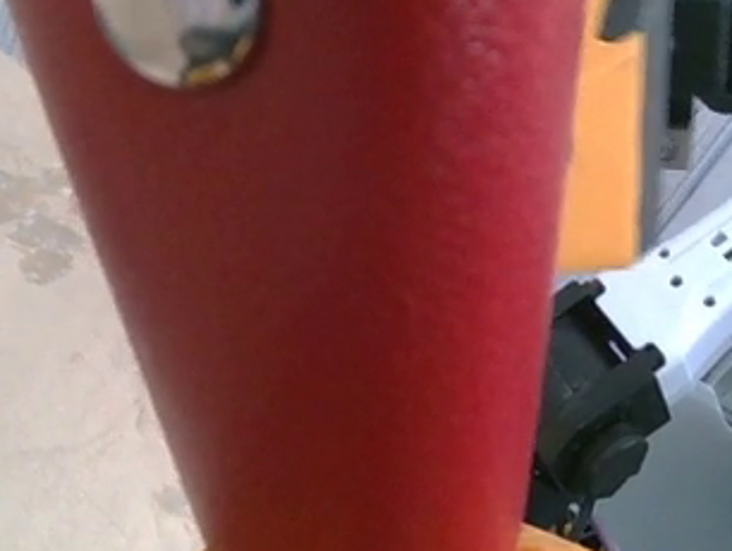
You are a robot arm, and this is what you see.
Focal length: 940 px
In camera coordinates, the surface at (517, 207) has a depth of 4 centimeters.
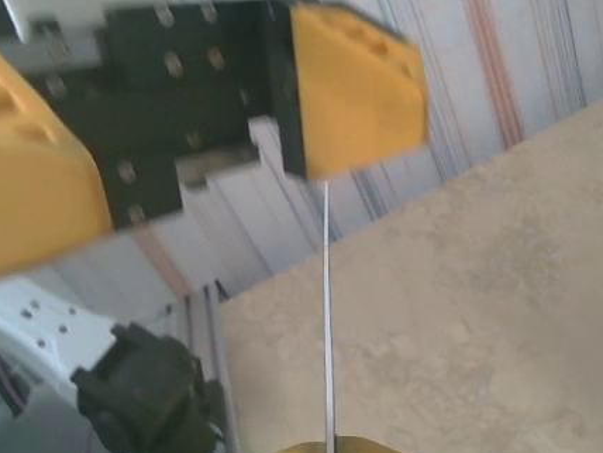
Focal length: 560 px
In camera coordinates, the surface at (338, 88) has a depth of 18 centimeters.
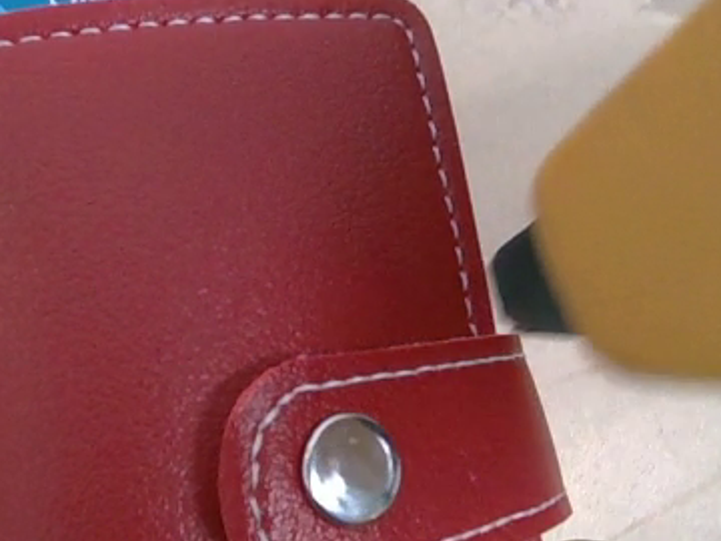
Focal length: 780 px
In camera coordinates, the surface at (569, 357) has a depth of 27 centimeters.
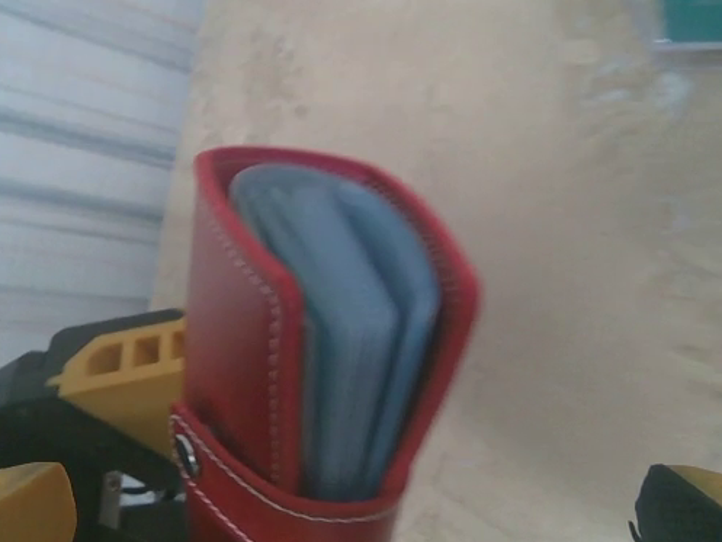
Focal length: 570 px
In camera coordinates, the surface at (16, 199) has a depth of 61 centimeters.
